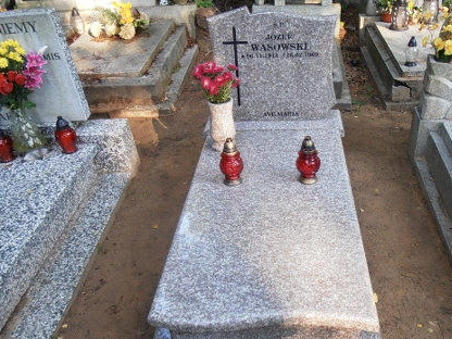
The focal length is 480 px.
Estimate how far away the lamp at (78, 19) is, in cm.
470.5
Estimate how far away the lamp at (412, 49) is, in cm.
361.2
